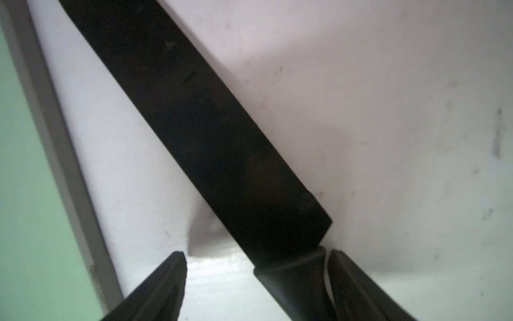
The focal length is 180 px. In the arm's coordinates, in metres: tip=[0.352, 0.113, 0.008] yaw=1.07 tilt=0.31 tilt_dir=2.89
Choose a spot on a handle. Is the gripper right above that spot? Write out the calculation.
Handle: at (294, 280)
Spot straight below the gripper: (256, 262)
Error right in the picture: about 0.018 m
Error up in the picture: about 0.000 m
Picture right, in the arm's axes = (cos(yaw), sin(yaw)) = (cos(1.07), sin(1.07)) = (0.480, 0.877)
Picture up, in the arm's axes = (-sin(yaw), cos(yaw)) = (-0.877, 0.480)
Move = error right * picture right + error up * picture up = 0.018 * (0.480, 0.877) + 0.000 * (-0.877, 0.480) = (0.009, 0.016) m
New position = tip + move = (0.352, 0.113) + (0.009, 0.016) = (0.361, 0.129) m
Length of the move = sqrt(0.009^2 + 0.016^2) = 0.018 m
Lined up (within 0.02 m)? 0.018 < 0.02, so yes
